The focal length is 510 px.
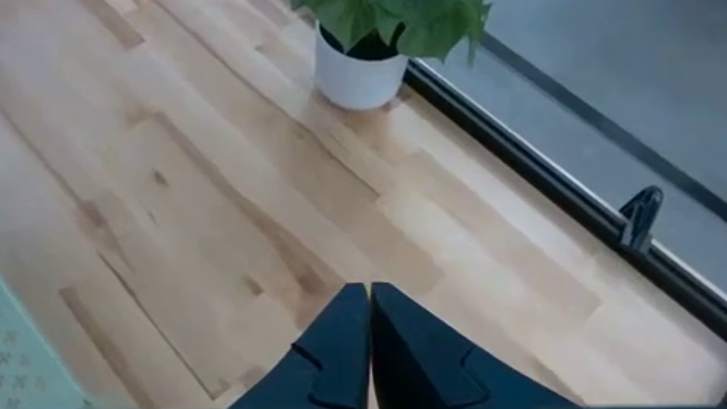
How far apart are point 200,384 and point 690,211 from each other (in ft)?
5.559

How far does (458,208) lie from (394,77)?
142 millimetres

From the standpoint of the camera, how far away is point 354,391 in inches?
2.46

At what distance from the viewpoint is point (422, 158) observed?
0.523 metres

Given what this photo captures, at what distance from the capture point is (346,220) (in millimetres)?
474

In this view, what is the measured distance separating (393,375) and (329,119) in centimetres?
46.5

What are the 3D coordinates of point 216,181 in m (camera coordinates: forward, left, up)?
(0.477, 0.140, 0.022)

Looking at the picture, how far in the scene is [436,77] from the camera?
561 mm

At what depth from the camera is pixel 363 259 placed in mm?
455

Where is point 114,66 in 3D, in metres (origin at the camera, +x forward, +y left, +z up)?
(0.537, 0.269, 0.150)

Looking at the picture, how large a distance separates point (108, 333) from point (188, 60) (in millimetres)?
309

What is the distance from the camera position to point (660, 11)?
216.2cm

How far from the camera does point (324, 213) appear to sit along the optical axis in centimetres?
47.5

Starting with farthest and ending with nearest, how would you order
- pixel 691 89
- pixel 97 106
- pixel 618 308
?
pixel 691 89
pixel 97 106
pixel 618 308

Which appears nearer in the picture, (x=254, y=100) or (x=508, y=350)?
(x=508, y=350)

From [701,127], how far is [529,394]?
212.9 cm

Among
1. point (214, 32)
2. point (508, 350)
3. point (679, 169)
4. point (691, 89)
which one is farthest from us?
point (691, 89)

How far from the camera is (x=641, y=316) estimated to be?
0.462 meters

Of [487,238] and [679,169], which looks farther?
[679,169]

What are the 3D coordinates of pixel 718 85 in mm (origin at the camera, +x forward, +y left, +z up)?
(1964, -1303, 438)

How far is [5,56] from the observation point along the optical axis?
0.525 m

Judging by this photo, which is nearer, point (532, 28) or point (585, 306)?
point (585, 306)

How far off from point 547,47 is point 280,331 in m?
1.864
